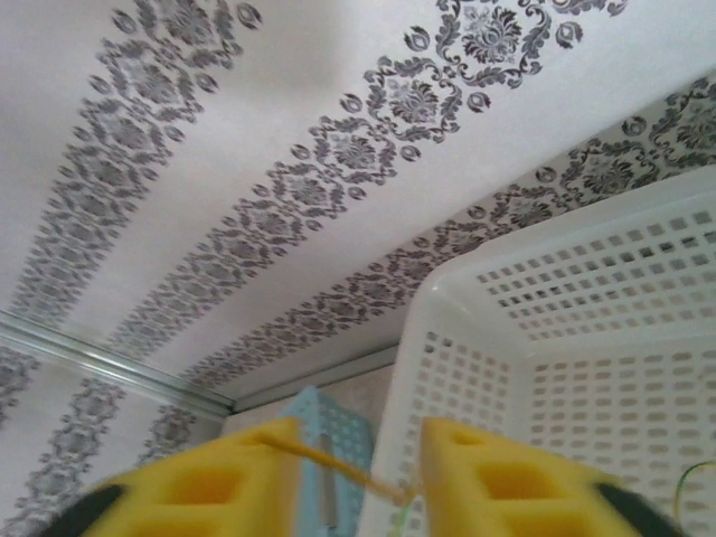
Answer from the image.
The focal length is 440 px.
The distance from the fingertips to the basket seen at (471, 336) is 26 cm.
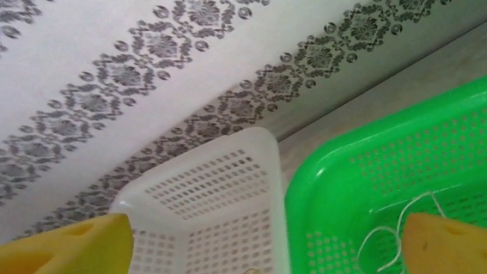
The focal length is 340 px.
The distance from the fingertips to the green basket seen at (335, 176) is 22 cm.
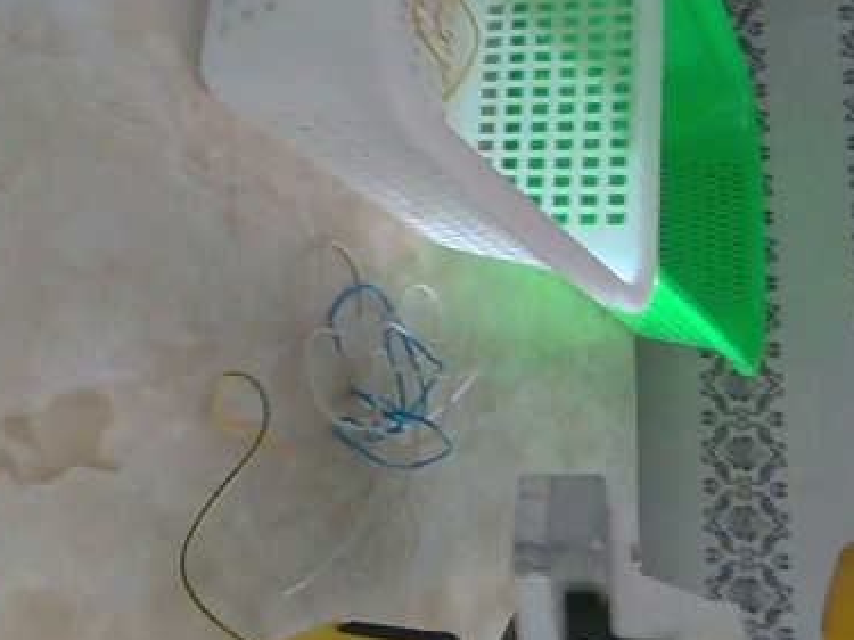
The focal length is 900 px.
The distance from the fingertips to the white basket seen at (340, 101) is 20 cm.
